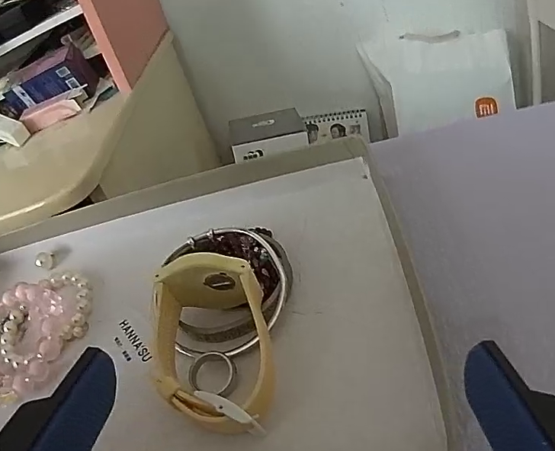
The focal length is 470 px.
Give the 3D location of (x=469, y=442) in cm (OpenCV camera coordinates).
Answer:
(7.0, 8.0, 15.0)

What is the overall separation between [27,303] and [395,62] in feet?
2.131

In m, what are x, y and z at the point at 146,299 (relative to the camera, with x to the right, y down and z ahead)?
(-0.073, 0.041, 0.252)

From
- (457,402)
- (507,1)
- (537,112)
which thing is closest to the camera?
(457,402)

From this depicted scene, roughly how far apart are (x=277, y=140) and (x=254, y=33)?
29.2cm

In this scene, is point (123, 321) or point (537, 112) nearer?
point (123, 321)

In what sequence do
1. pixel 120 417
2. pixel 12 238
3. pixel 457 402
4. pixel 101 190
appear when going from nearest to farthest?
pixel 457 402 → pixel 120 417 → pixel 12 238 → pixel 101 190

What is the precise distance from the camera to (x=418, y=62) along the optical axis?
698mm

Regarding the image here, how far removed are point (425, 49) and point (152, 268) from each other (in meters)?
0.614

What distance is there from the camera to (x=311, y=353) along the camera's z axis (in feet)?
0.647

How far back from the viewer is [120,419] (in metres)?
0.198

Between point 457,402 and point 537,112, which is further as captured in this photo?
point 537,112

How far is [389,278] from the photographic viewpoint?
0.212 m

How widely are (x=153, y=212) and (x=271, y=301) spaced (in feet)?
0.376

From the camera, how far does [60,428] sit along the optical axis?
8.1 centimetres

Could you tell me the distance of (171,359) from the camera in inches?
7.71

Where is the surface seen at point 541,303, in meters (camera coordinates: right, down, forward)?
(0.116, 0.035, 0.181)

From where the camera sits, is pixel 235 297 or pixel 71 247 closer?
pixel 235 297

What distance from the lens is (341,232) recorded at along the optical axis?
0.801ft

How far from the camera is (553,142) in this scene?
9.95 inches

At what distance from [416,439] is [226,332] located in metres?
0.099

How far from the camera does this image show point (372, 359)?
18.6 cm

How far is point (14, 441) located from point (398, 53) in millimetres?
758
